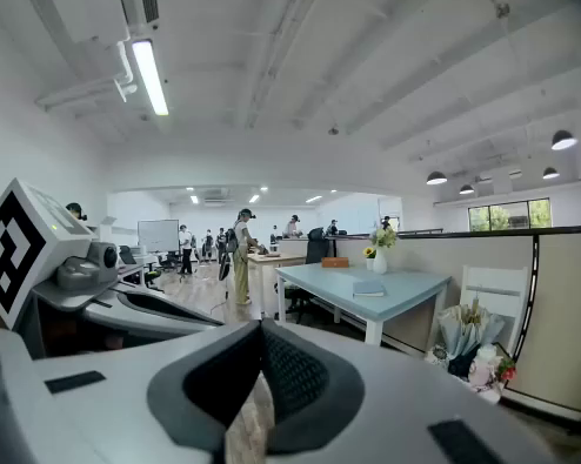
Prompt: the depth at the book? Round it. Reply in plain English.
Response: Estimated at 0.9 meters.

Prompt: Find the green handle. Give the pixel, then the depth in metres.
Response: I can't spot any green handle.

